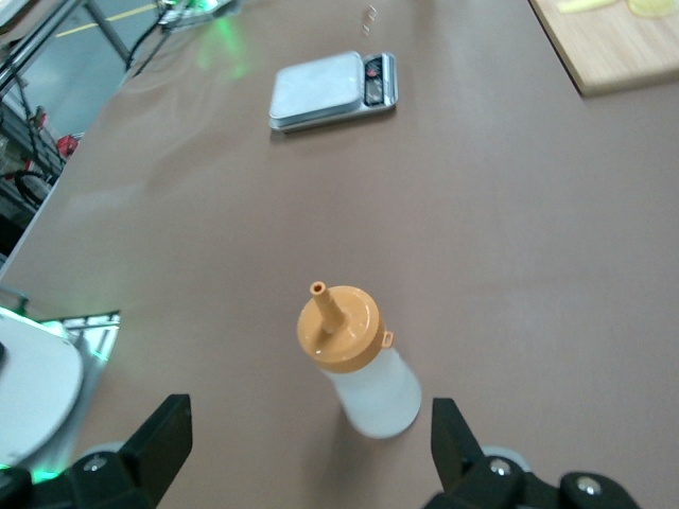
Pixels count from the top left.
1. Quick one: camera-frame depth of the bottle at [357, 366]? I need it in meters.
0.248 metres
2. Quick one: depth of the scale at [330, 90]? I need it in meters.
0.627 metres
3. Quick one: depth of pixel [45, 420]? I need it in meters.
0.432 metres
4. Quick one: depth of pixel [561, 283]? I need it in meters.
0.395 metres
